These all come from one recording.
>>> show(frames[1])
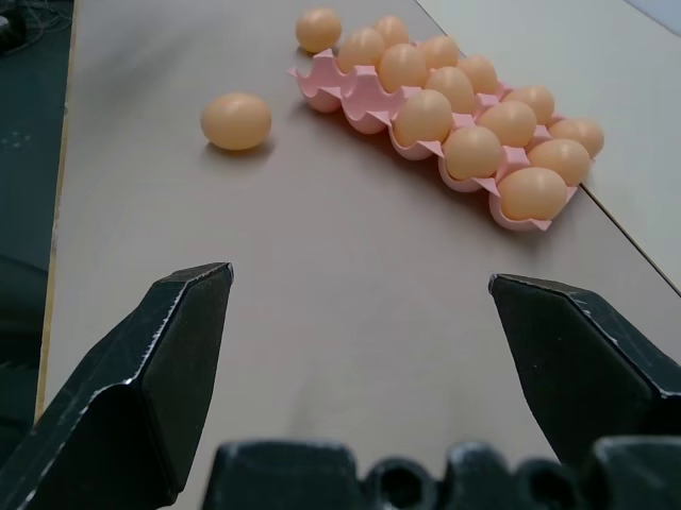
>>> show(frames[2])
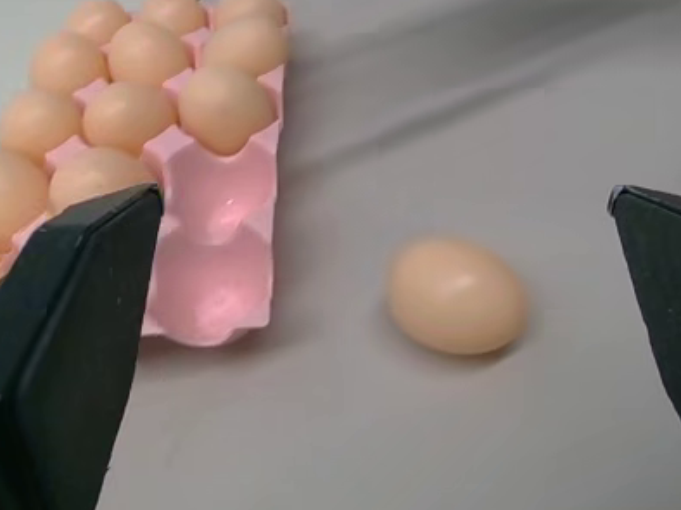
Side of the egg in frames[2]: right.
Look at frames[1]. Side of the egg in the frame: left.
